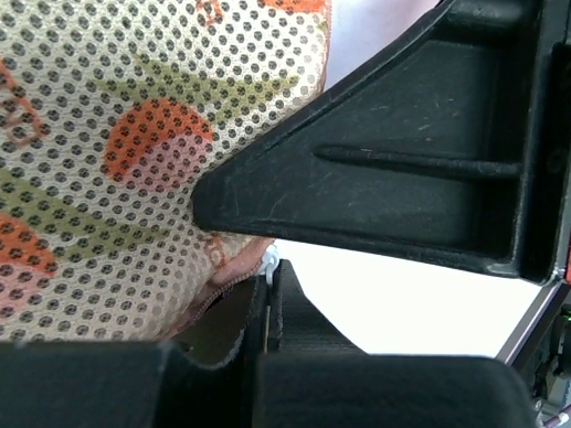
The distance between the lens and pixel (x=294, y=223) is eleven centimetres.
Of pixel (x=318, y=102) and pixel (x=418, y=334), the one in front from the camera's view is pixel (x=318, y=102).
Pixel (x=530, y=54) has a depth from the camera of ten centimetres.
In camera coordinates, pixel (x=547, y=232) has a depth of ten centimetres.
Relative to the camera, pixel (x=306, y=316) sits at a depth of nine centimetres.
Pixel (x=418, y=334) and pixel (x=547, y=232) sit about seventeen centimetres from each other.
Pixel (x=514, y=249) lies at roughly ten centimetres from the camera.
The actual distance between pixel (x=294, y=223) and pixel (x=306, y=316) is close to three centimetres.
